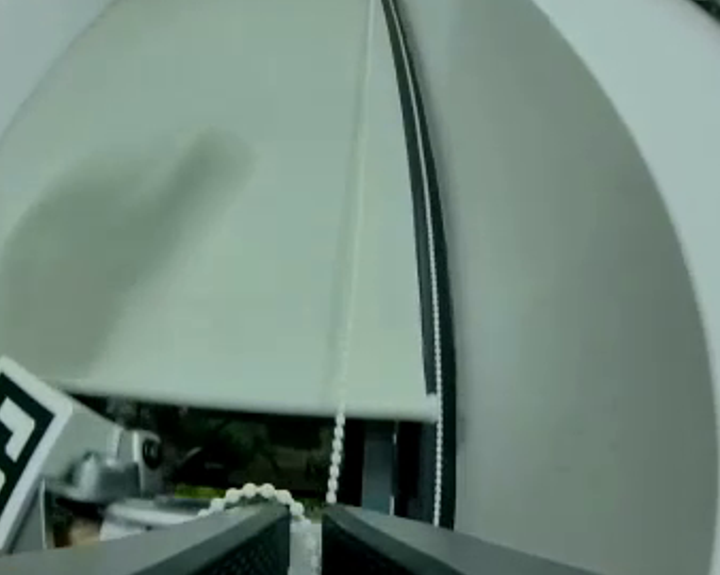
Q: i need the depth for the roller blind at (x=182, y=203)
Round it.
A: Approximately 12 inches.
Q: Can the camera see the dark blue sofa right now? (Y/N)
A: N.
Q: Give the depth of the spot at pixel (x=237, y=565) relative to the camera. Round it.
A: Approximately 2 inches.
